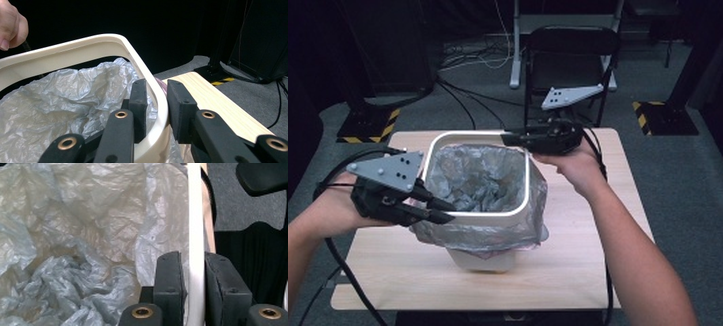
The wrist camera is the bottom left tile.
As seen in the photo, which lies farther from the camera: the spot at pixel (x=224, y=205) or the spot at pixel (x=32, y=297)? spot at pixel (x=224, y=205)
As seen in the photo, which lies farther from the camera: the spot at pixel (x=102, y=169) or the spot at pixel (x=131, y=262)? spot at pixel (x=131, y=262)
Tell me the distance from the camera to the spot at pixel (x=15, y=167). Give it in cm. 21.2
